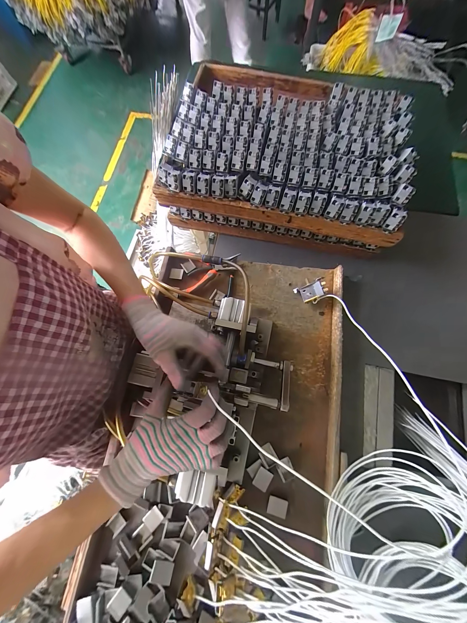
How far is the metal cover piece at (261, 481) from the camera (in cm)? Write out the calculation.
Endpoints: (268, 470), (257, 488)
Actual size ≈ 3.6 cm
Size in the image = sqrt((268 - 257)^2 + (488 - 470)^2) = 21 px
Focal length ≈ 220 px
Distance from the camera = focal length * actual size / size in the image = 220 * 3.6 / 21 = 37.7 cm
